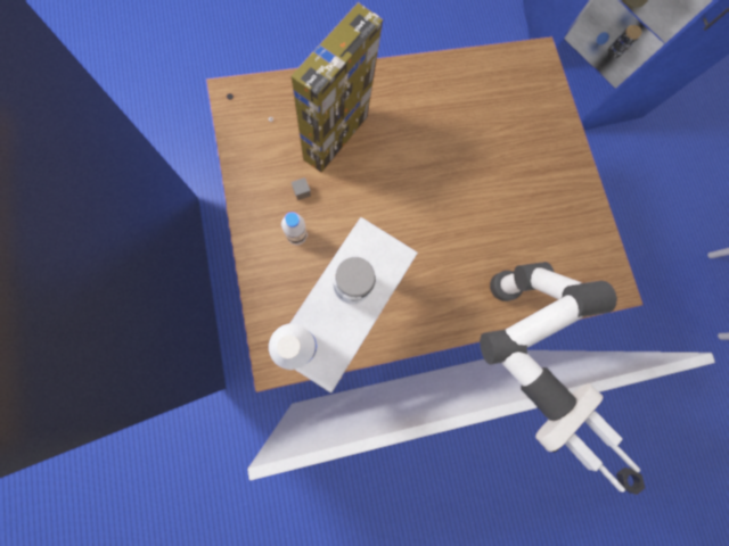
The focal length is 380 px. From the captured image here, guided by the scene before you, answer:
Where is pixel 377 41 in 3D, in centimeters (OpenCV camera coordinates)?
(2.6, -45.2, 74.4)

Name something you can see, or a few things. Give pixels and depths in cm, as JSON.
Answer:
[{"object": "jar", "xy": [353, 280], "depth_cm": 60.3}, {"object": "bottle", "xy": [294, 229], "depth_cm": 82.7}, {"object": "nut", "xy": [637, 480], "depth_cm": 60.6}]

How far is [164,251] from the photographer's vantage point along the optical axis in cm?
115.2

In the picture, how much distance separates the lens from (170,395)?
1.001 m

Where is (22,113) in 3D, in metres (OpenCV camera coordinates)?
(-0.578, -0.270, 0.645)

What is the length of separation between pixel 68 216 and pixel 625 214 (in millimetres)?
2117

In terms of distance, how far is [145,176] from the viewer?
1.116m

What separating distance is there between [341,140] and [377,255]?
37.3cm

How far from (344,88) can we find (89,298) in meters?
0.639

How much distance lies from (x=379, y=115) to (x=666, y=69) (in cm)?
130.4

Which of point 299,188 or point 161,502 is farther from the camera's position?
point 161,502

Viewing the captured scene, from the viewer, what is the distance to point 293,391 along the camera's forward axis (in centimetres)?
153.3

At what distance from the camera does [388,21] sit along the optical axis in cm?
190.8

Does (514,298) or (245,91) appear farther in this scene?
(245,91)

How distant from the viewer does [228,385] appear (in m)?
1.516

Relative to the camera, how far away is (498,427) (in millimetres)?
1577

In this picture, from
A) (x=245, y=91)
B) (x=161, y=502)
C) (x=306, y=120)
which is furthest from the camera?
(x=161, y=502)

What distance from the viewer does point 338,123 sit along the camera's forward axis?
844 millimetres
